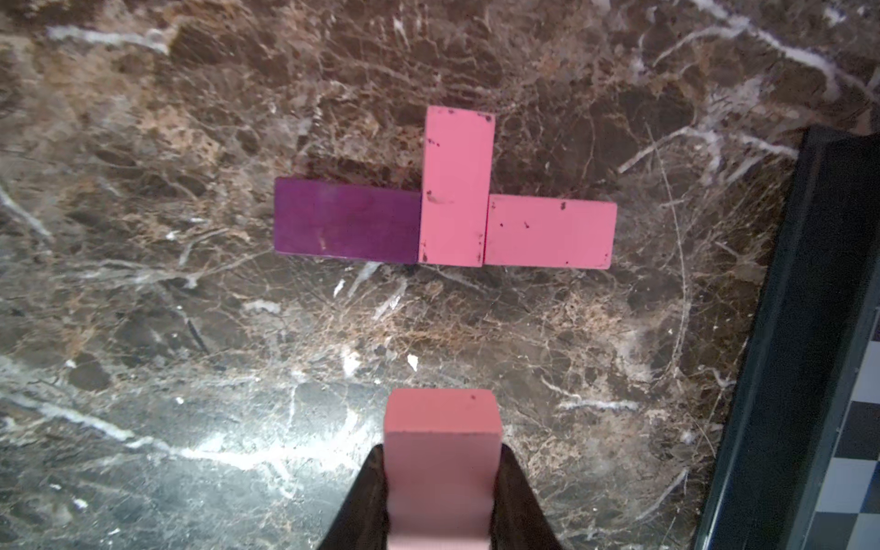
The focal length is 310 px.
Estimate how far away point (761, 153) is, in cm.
16.2
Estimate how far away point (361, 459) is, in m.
0.16
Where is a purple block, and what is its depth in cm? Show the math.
Location: (334, 220)
Endpoints: (274, 214), (418, 226)
Size in pixels = sqrt((418 - 274)**2 + (226 - 214)**2) = 144 px
Real size ~ 5.9 cm
Distance from the camera = focal length * real size / size in pixels = 310 * 5.9 / 144 = 12.7 cm
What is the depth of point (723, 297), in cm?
17.2
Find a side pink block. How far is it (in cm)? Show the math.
Location: (459, 132)
Endpoints: (422, 183), (488, 189)
Size in pixels = sqrt((488 - 422)**2 + (189 - 183)**2) = 66 px
Real size ~ 2.9 cm
Distance from the camera = focal length * real size / size in pixels = 310 * 2.9 / 66 = 13.6 cm
